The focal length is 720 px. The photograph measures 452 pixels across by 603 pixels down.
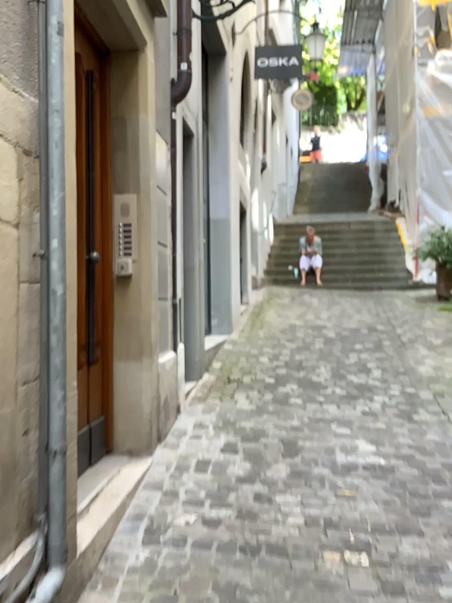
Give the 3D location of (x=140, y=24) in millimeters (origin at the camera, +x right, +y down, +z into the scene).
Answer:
(-417, -1352, 3460)

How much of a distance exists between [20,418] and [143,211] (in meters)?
2.07

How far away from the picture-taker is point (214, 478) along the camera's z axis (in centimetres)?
348

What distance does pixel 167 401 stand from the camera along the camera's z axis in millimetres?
4381

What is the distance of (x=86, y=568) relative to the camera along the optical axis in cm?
253

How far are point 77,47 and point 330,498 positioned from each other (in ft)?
7.31

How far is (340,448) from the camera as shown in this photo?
13.0 ft

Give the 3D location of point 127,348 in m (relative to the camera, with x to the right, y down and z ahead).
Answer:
(-0.50, 0.23, 3.65)

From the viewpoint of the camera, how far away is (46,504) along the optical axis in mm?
2059

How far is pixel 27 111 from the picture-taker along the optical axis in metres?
1.95

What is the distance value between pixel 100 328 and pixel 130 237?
1.68 feet

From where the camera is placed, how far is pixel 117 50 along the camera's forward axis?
3.52 metres

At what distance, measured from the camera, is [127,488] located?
324cm

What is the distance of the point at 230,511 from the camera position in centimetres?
309

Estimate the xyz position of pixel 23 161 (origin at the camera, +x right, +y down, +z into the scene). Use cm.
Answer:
(-54, -38, 191)

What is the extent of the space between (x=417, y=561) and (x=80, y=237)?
191 centimetres
